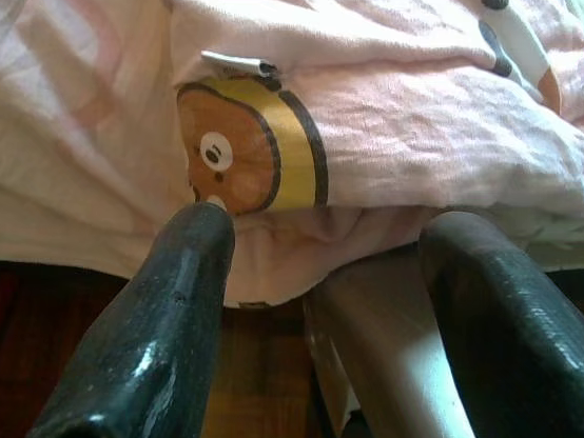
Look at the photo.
**What's the distance from my viewpoint to the pink blanket located at column 400, row 112?**
around 13.9 cm

**What's the distance from my viewpoint to pixel column 176, row 263?**
around 7.0 cm

**What's the distance from my viewpoint to pixel column 349, row 19?**
around 13.7 cm

